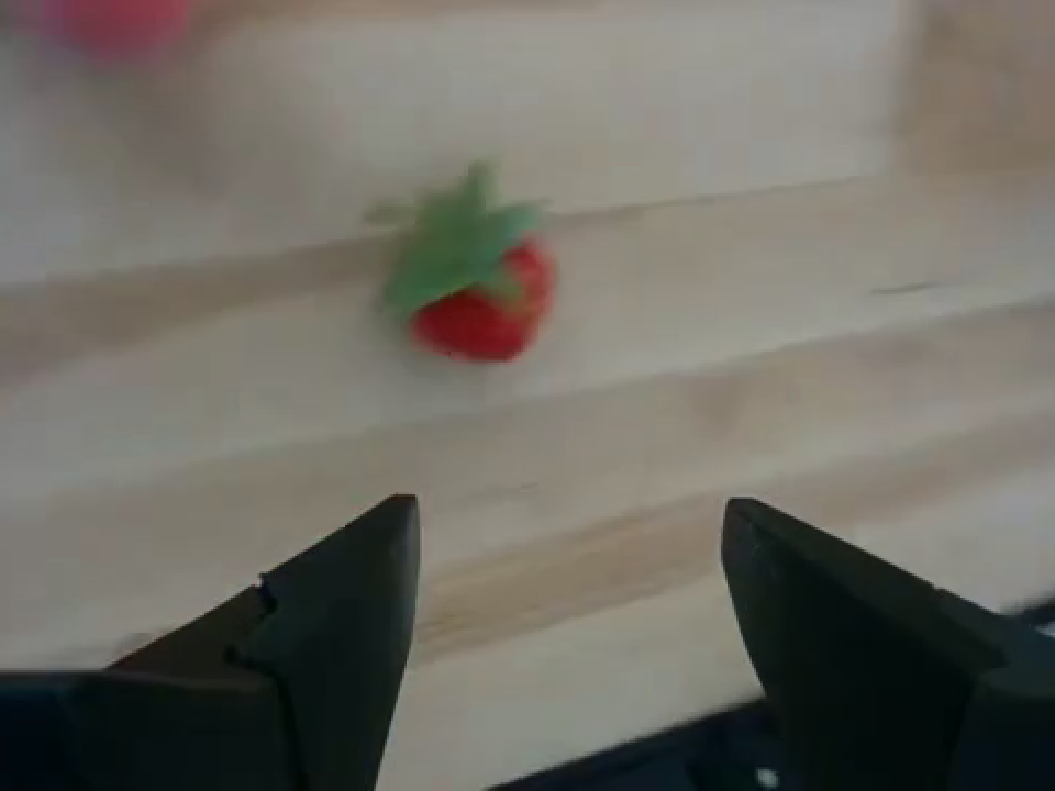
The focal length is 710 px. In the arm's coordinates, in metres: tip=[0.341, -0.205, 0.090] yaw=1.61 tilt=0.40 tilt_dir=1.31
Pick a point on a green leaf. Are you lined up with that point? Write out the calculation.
Green leaf: pixel (440, 260)
Going straight down, the gripper lands at: (430, 347)
Error right in the picture ≈ 0.003 m
Error up in the picture ≈ 0.022 m
Picture right, in the arm's axes = (cos(yaw), sin(yaw)) = (cos(1.61), sin(1.61)) = (-0.039, 0.999)
Picture up, in the arm's axes = (-sin(yaw), cos(yaw)) = (-0.999, -0.039)
Move = error right × picture right + error up × picture up = 0.003 × (-0.039, 0.999) + 0.022 × (-0.999, -0.039) = (-0.022, 0.002) m
Goal = tip + move = (0.341, -0.205) + (-0.022, 0.002) = (0.319, -0.203) m
Length of the move = √((-0.022)² + 0.002²) = 0.022 m
Lined up (within 0.02 m)? 0.022 ≥ 0.02, so no
